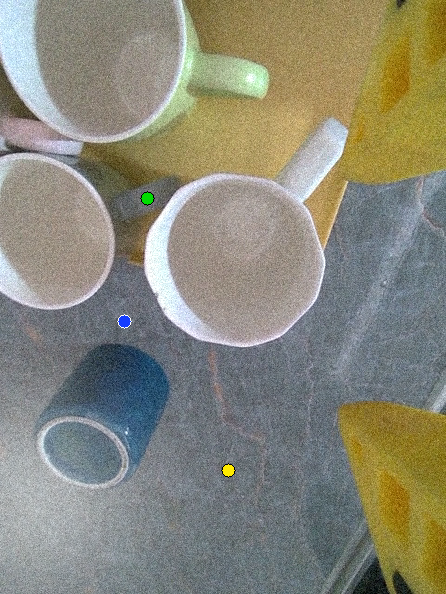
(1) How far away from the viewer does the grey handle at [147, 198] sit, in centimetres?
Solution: Somewhere near 19.0 centimeters.
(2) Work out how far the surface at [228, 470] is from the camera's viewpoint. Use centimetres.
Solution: I'd estimate 36.9 centimeters.
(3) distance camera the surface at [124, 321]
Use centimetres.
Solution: About 31.8 centimeters from the camera.
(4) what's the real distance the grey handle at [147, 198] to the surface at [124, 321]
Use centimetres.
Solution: Estimated: 15.5 centimeters.
